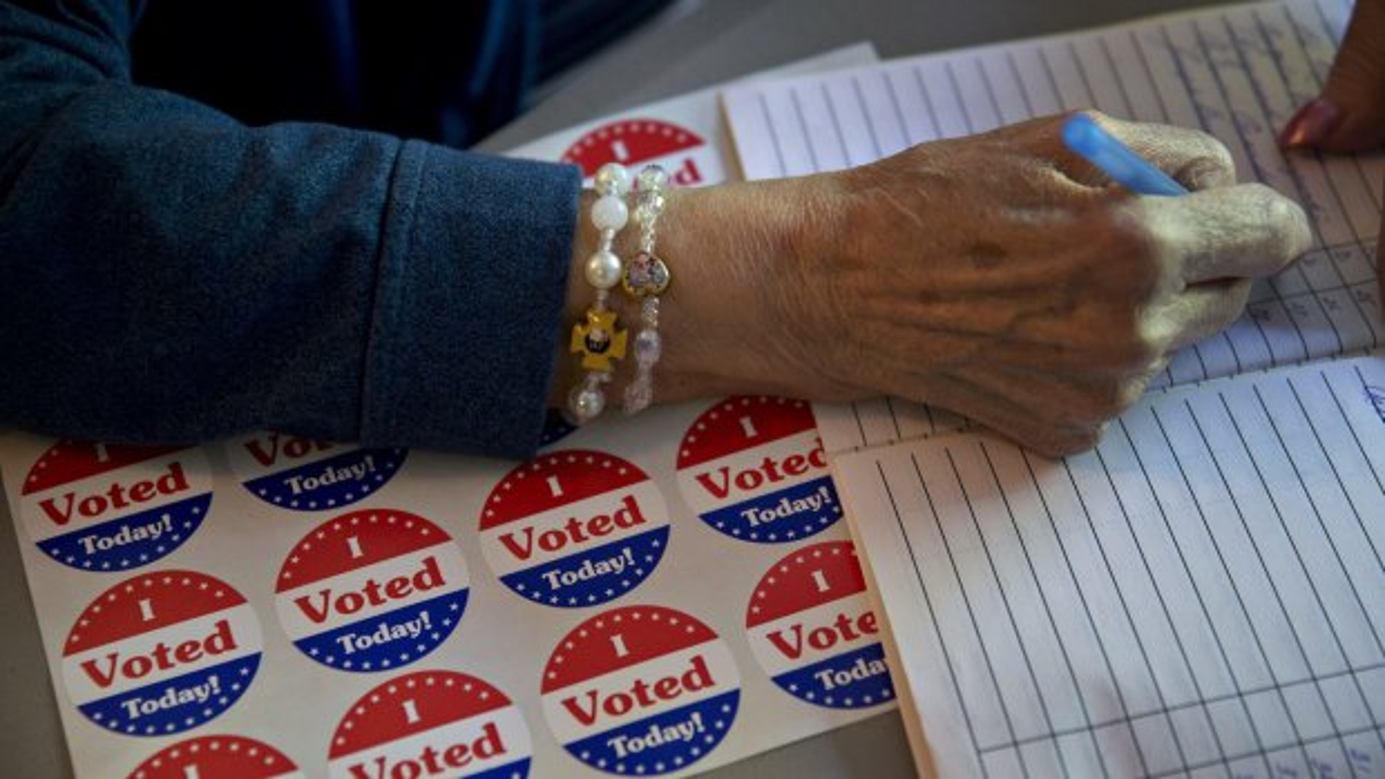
Tell me how far into the scene the spot at pixel (1202, 300) sits, measured from the camera. Give it in millimeters. Number only. 713
Find the distance between the beaded bracelet located at (599, 315) and the camera. Give it in millimeters. Number only. 714
Is the camera more than 1600 millimetres away from the spot at pixel (970, 356)? (yes/no) no
what is distance of the blue ink pen located at (1115, 159) to the camera
Give it in millimeters. Number only. 683
Is the spot at pixel (1010, 606) less than 2000 millimetres away from where the picture was taken? (yes/no) yes
the depth at the spot at pixel (805, 369), in millimeters? Number only. 733
